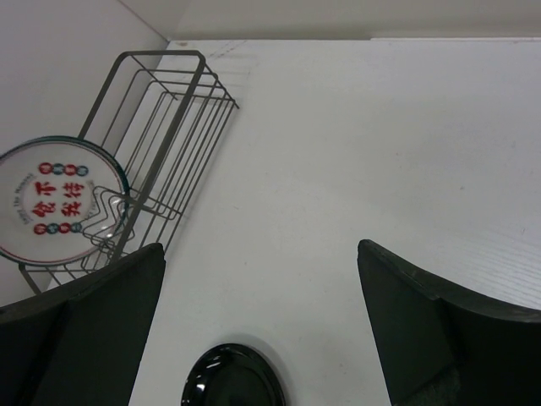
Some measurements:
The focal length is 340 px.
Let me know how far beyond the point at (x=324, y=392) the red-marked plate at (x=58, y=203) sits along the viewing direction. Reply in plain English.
That's about 19.0 cm.

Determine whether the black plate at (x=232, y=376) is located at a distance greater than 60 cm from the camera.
No.

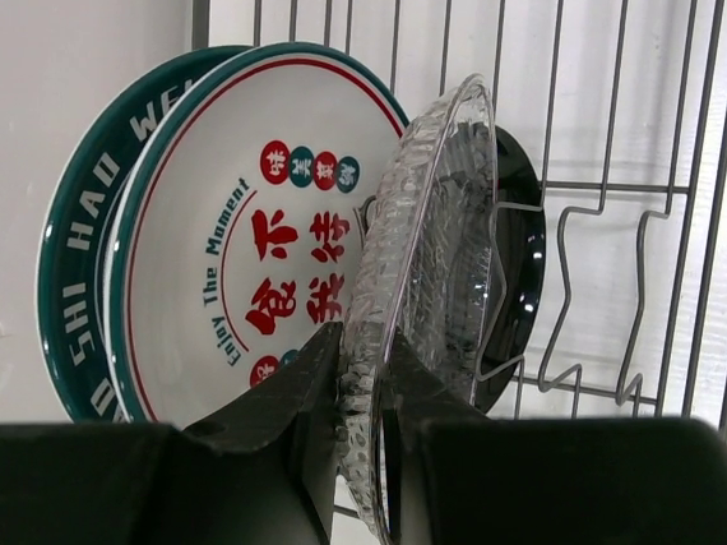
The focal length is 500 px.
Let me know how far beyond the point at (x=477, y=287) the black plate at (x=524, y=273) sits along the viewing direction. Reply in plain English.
That's about 4.0 cm.

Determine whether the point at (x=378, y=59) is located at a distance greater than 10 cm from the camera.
Yes.

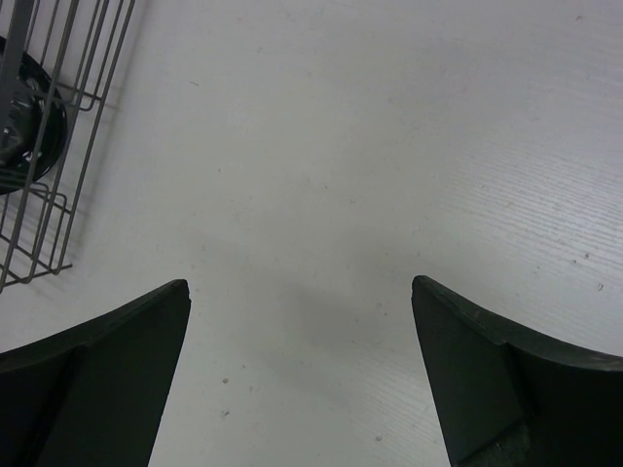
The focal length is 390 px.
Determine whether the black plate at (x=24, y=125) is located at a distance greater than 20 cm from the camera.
Yes.

